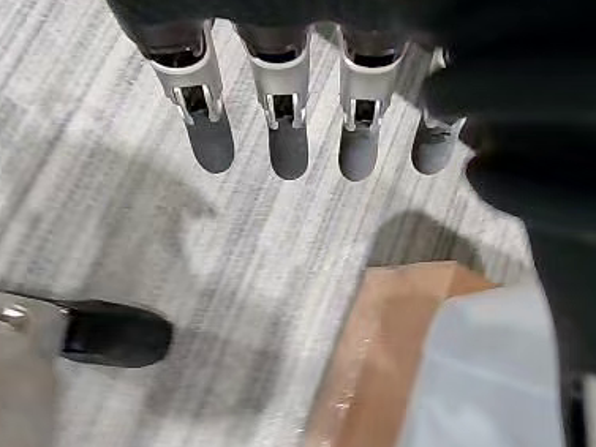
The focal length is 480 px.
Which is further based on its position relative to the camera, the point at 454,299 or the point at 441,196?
the point at 441,196

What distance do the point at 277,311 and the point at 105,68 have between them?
0.351m

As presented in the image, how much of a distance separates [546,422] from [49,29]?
616 millimetres

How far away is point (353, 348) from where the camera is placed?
0.580 metres

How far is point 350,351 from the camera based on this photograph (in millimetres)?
584

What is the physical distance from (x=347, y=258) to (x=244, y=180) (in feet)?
0.569

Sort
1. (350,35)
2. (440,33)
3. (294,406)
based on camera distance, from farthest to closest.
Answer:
1. (294,406)
2. (350,35)
3. (440,33)

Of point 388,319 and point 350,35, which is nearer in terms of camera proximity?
point 350,35

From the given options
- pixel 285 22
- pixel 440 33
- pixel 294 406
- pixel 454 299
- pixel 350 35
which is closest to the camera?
pixel 440 33

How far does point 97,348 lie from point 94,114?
0.261 meters

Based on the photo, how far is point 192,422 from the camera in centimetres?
55.4

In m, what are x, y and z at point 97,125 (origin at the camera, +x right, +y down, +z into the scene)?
(-0.226, -0.109, 0.559)

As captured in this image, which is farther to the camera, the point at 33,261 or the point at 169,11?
the point at 33,261

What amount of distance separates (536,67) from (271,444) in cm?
61.2

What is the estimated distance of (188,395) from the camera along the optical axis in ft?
1.823

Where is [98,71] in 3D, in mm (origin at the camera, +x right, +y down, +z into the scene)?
(-226, -171, 567)

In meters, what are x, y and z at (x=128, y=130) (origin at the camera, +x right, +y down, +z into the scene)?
(-0.194, -0.106, 0.568)

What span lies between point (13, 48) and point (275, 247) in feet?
1.190

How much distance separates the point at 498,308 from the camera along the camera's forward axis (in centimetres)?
40.2

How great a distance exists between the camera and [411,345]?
0.487 meters

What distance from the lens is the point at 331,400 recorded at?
568 mm

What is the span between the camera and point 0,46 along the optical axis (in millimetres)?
540

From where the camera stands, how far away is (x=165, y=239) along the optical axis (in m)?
0.567
